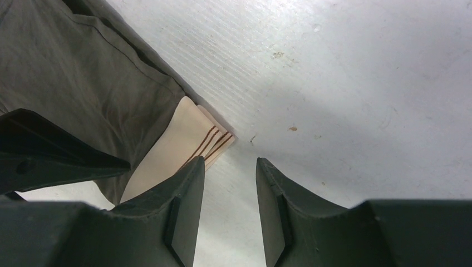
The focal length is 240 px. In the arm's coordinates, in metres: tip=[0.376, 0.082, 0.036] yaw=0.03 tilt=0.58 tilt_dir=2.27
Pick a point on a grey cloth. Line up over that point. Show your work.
Grey cloth: at (82, 72)
Where the gripper would land: (242, 145)
Offset right in the image ≈ -0.137 m
Offset up in the image ≈ 0.042 m
Image right, in the arm's axes = (cos(yaw), sin(yaw)) = (cos(0.03), sin(0.03)) = (1.000, 0.030)
Image up, in the arm's axes = (-sin(yaw), cos(yaw)) = (-0.030, 1.000)
Move = offset right × image right + offset up × image up = -0.137 × (1.000, 0.030) + 0.042 × (-0.030, 1.000) = (-0.138, 0.038) m
New position = tip + move = (0.376, 0.082) + (-0.138, 0.038) = (0.238, 0.120) m
Distance to move = √((-0.138)² + 0.038²) = 0.143 m
Lined up before the move (within 0.02 m)? 0.143 ≥ 0.02, so no
